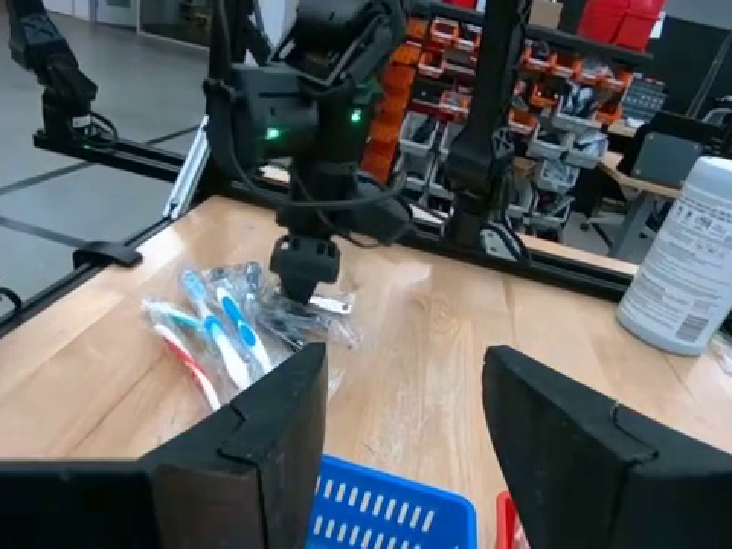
**Tell me the distance from the viewpoint to pixel (102, 436). A rough figure will do.**
Approximately 31cm

**Compute the norm of the vector from pixel (343, 456) to pixel (648, 165). A rough figure will do.**
Approximately 209cm

**Is the camera more than 100cm away from pixel (51, 159)? Yes or no?**
Yes

**need distance pixel (51, 159) to pixel (560, 176)
A rough figure will do.**
Approximately 280cm

**Which is the more faraway one, pixel (226, 285) or pixel (560, 176)?**
Pixel (560, 176)

**Compute the depth difference, pixel (648, 165) minus pixel (343, 456). A rough figure will do.**
Approximately 165cm

